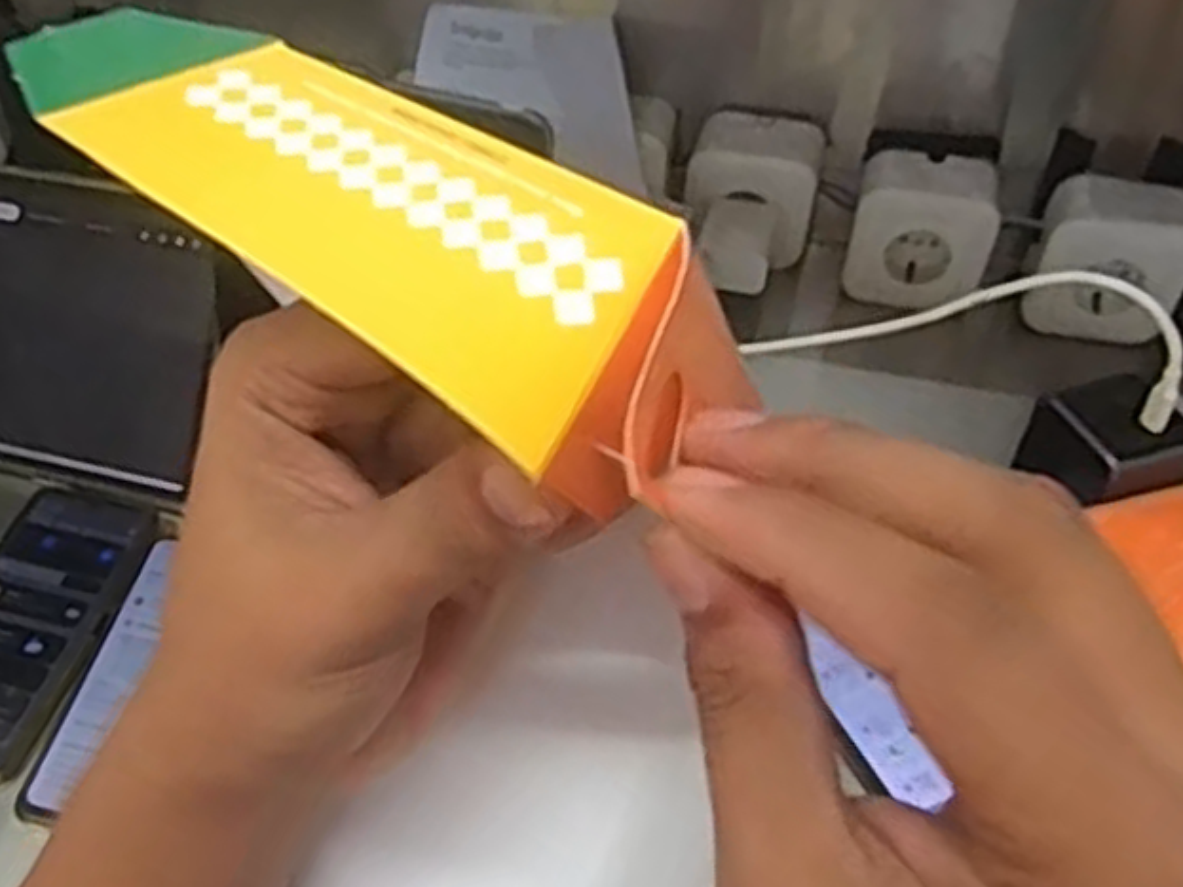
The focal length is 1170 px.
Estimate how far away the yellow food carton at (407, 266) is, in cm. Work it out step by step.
Opposite edges: (46, 27), (661, 476)
Actual span ≈ 12.7 cm
Span in the image = √((661 - 46)² + (476 - 27)²) = 761 px
Distance from the camera = focal length · actual span / span in the image = 1170 · 12.7 / 761 = 19.5 cm
